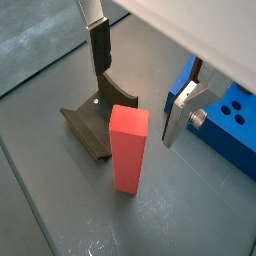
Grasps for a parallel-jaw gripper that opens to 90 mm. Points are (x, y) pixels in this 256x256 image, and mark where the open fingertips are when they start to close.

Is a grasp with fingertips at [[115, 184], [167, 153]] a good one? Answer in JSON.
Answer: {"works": false, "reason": "slips"}

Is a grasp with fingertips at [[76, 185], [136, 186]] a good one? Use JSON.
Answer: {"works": false, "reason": "misses"}

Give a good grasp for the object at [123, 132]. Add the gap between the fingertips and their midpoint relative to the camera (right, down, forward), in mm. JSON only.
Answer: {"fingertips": [[102, 141], [155, 142]], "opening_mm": 65, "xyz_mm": [4, 13, 190]}

